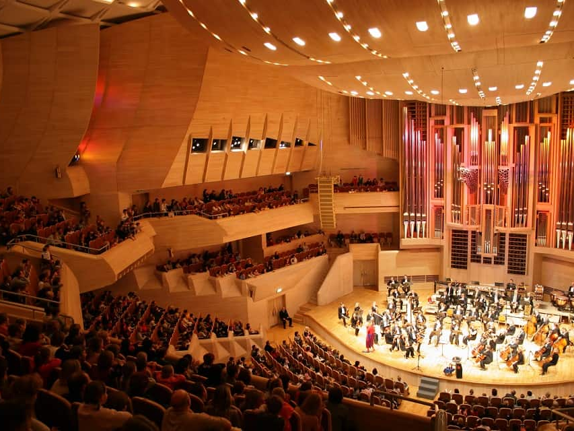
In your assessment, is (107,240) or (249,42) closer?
(249,42)

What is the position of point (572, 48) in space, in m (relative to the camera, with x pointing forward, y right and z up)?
(8.96, 4.78, 2.78)

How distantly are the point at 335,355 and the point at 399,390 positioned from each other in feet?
7.54

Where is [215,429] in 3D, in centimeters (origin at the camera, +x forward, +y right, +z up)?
(283, -37, -112)

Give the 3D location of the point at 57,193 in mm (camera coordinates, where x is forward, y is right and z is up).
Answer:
(14315, -6040, 576)

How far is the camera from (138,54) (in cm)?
1496

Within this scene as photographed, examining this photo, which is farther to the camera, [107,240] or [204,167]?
[204,167]

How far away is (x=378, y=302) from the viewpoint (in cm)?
1916

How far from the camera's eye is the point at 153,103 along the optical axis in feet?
51.1

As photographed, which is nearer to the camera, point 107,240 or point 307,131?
point 107,240

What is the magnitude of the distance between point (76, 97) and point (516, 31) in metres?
11.0

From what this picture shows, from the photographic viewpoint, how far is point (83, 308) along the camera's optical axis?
43.5 feet

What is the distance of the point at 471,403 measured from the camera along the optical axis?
10.5 metres

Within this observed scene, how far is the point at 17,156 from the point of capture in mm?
13960

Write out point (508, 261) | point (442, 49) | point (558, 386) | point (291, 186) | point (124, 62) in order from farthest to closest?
point (291, 186)
point (508, 261)
point (124, 62)
point (558, 386)
point (442, 49)

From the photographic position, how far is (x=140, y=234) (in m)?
15.0

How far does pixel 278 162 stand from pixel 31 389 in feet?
57.5

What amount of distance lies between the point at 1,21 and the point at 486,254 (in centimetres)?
1612

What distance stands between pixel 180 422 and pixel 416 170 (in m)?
18.1

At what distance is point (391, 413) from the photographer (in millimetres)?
4542

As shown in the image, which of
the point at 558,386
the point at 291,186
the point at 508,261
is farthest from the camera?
the point at 291,186

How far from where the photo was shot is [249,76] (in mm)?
16956

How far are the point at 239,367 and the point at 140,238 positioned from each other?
417 inches
